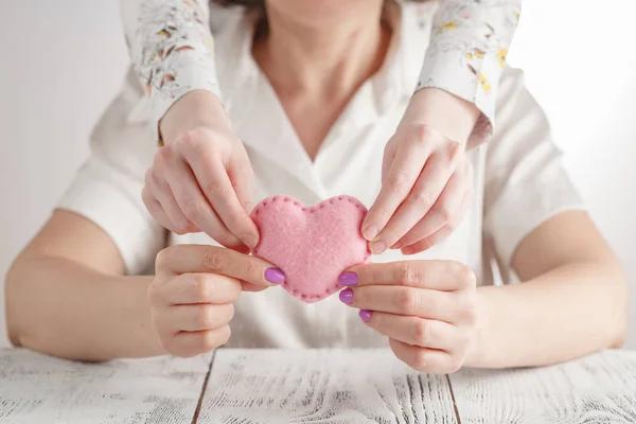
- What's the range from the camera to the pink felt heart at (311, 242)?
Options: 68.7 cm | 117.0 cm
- 68.7 cm
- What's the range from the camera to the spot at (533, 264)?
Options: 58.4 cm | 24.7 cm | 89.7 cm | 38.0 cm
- 89.7 cm
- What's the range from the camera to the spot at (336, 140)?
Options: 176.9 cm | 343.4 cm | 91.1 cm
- 91.1 cm
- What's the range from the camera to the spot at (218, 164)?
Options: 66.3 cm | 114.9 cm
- 66.3 cm
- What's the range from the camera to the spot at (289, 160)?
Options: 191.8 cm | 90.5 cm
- 90.5 cm
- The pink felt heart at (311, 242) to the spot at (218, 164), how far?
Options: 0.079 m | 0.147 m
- 0.079 m
